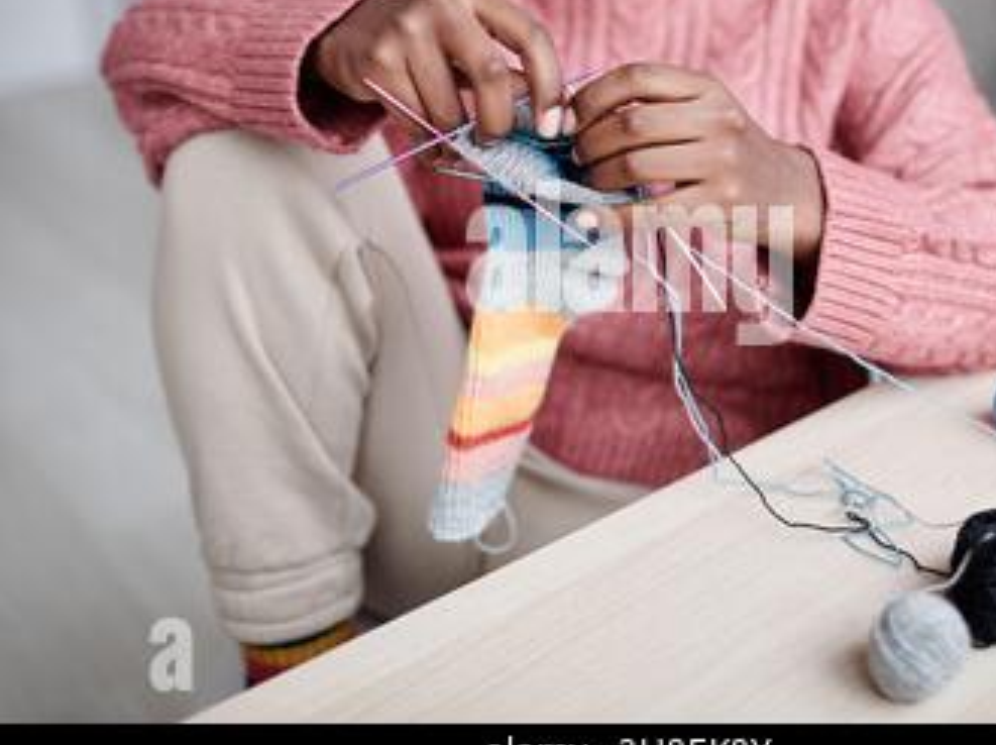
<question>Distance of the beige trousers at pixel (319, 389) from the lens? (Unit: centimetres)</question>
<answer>The camera is 146.6 cm from the beige trousers at pixel (319, 389).</answer>
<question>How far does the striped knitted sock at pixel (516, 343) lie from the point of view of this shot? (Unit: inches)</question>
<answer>Approximately 52.1 in.</answer>
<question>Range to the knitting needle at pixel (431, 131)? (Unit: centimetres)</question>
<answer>It's roughly 127.0 cm from the lens.</answer>
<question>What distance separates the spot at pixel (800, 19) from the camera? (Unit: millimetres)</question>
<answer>1597 mm.</answer>
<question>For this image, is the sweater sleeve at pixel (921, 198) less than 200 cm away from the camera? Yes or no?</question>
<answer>yes</answer>
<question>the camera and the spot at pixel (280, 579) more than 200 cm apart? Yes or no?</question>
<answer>no</answer>
